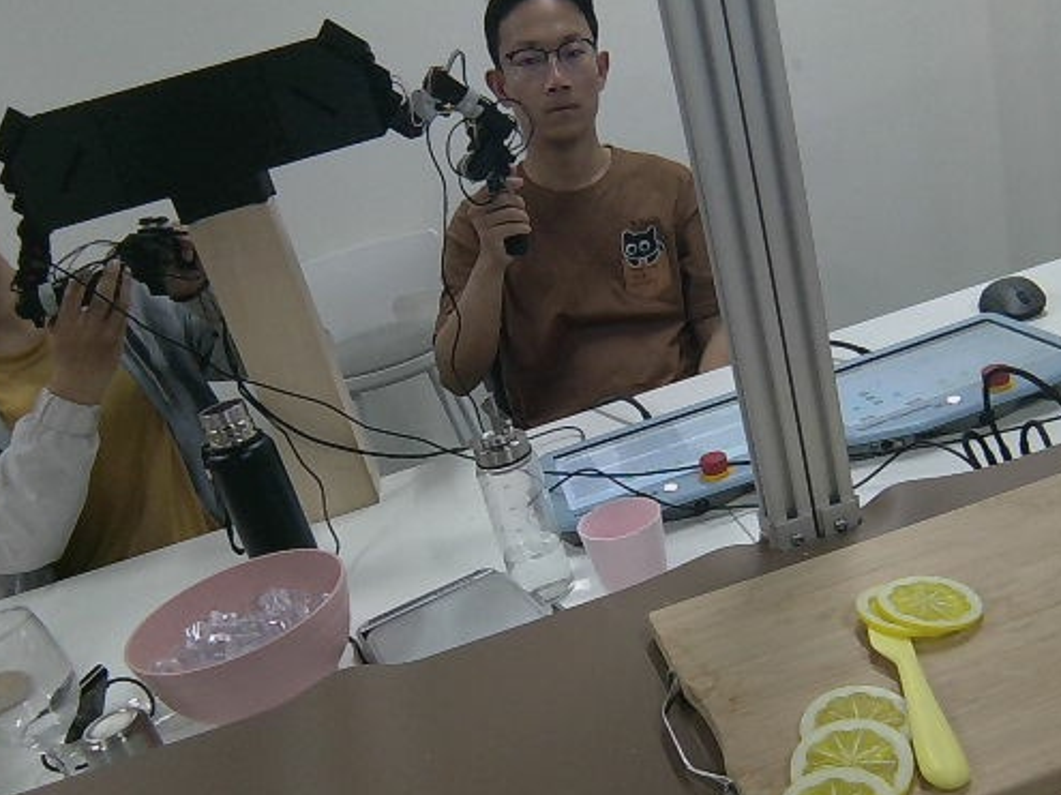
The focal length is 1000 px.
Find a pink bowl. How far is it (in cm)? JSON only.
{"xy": [221, 693], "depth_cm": 80.3}
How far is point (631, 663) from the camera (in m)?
0.638
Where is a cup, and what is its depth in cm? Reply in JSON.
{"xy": [622, 532], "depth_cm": 89.7}
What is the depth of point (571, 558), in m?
1.014
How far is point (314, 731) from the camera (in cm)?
65.8
